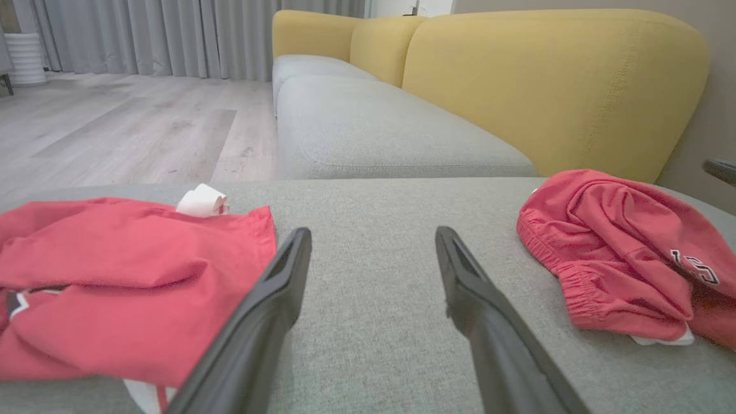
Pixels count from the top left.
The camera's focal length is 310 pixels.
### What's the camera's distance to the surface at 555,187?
28.1 cm.

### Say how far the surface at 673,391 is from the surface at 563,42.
77.7 cm.

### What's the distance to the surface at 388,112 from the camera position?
83.6 cm.

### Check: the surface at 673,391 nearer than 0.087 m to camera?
No.

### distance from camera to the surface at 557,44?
72.5 cm.

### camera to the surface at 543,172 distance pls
75.6 cm.

